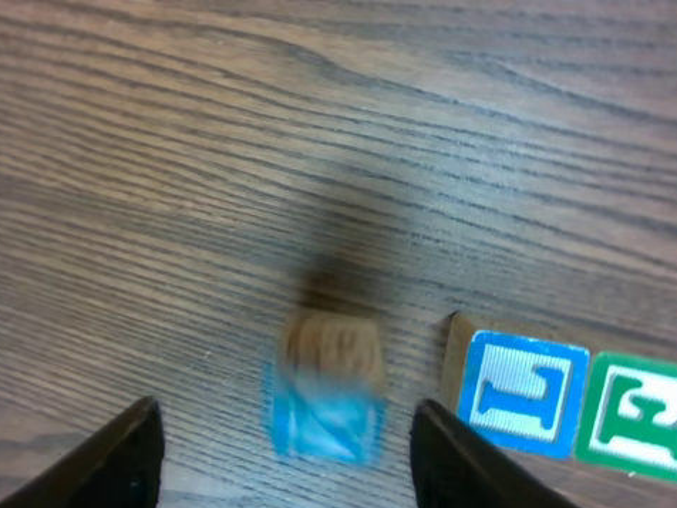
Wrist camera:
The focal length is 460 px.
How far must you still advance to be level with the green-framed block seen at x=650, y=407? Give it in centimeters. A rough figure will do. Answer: ~2 cm
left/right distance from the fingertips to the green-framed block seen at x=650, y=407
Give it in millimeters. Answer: 93 mm to the right
